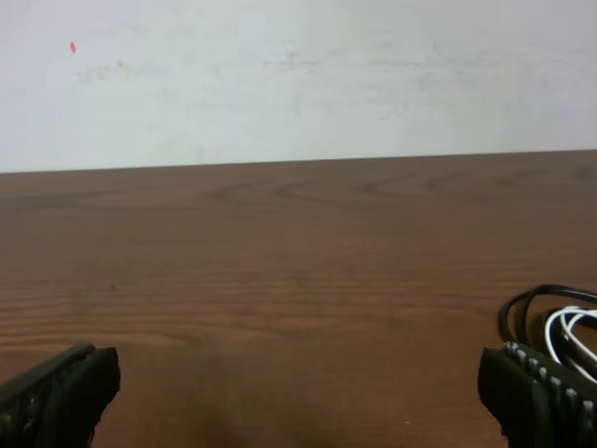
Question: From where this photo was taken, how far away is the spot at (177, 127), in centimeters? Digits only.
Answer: 57.4

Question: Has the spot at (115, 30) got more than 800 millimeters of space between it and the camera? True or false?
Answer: False

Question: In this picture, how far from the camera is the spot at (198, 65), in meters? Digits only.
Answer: 0.535

